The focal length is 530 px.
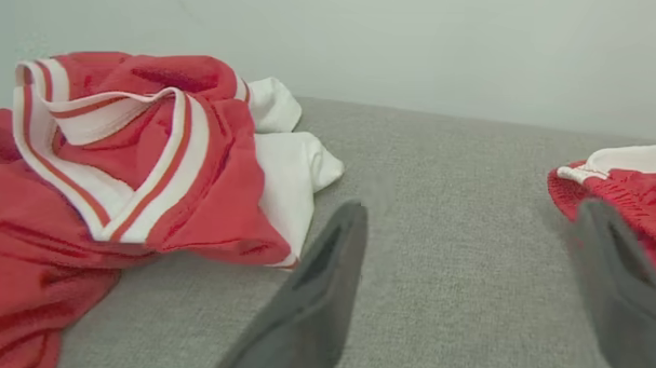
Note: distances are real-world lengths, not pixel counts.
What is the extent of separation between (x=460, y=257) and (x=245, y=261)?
9.9cm

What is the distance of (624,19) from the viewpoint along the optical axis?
479 mm

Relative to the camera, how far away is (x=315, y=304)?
8.5 cm

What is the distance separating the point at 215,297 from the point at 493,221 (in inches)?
5.60

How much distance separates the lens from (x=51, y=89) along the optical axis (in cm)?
29.9

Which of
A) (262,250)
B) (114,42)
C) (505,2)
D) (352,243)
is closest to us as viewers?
(352,243)

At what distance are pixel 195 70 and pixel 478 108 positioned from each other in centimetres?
34.5

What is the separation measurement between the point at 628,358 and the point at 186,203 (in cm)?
19.7

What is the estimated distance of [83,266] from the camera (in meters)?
0.237

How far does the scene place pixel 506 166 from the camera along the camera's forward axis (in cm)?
32.8

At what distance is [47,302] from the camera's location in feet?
0.734

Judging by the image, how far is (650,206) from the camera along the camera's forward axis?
0.223 m

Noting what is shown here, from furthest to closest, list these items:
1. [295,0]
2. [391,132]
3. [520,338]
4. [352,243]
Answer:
[295,0]
[391,132]
[520,338]
[352,243]

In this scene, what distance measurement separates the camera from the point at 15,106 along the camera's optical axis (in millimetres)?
301

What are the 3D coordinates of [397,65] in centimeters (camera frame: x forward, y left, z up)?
(57.3, -7.6, 12.8)

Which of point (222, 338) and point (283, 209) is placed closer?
point (222, 338)

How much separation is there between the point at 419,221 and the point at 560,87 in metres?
0.345

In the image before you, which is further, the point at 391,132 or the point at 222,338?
the point at 391,132

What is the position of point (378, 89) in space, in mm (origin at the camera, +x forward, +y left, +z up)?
(592, -58, 105)

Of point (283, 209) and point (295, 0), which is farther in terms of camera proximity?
point (295, 0)

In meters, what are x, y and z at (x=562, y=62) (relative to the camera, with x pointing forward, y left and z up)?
(0.518, -0.244, 0.131)

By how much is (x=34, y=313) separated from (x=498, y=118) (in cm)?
47.1

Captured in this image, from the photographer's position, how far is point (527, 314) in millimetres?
217
